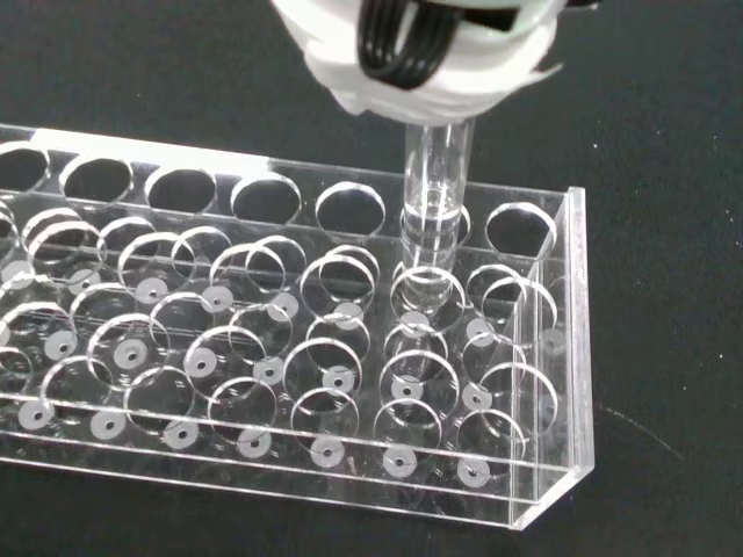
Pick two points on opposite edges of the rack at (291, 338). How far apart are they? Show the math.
Actual span ≈ 10.5 cm
Edges: (275, 495), (311, 165)
Span in the image = √((311 - 275)² + (495 - 165)²) = 332 px
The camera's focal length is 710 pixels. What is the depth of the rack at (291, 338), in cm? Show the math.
Depth = focal length × actual span / span in the image = 710 × 10.5 / 332 = 22.5 cm
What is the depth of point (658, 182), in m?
0.296
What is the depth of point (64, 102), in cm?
30.0
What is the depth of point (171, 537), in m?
0.217
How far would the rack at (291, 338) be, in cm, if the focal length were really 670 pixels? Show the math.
Depth = focal length × actual span / span in the image = 670 × 10.5 / 332 = 21.2 cm
